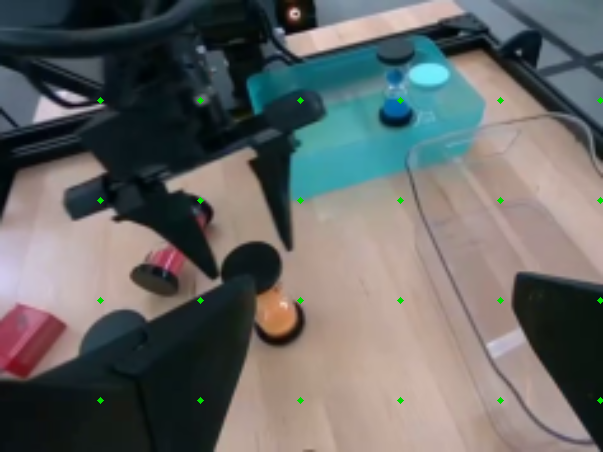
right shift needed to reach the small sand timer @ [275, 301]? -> no
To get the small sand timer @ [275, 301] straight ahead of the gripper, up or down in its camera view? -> down
